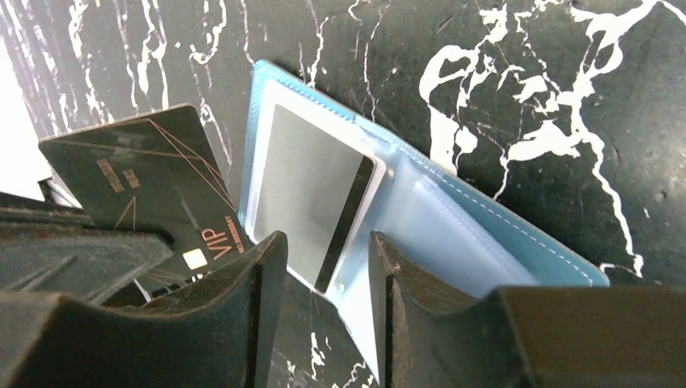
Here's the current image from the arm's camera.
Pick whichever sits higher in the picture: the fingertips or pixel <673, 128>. Pixel <673, 128>.
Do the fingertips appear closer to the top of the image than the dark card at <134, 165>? No.
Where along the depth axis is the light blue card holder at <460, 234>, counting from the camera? 12.2 cm.
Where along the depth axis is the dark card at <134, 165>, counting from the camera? 13.5 cm.
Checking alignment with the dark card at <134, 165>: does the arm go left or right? Left.
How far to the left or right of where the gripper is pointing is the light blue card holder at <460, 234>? Right: 4.8 cm.
